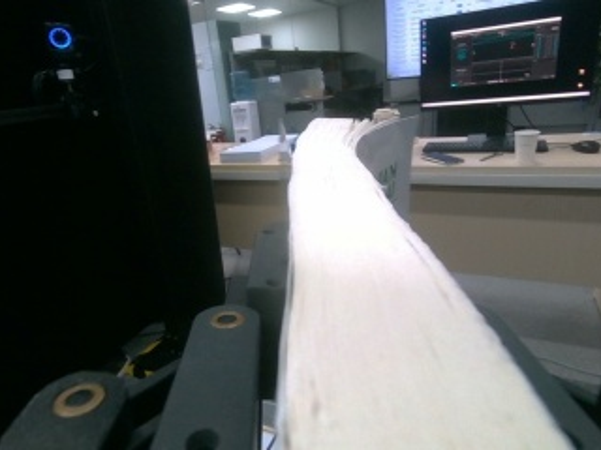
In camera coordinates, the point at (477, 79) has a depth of 1.6 m.
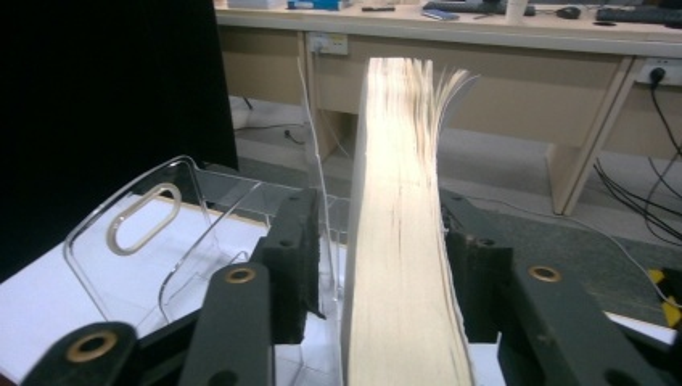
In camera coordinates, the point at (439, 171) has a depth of 1.8 m.
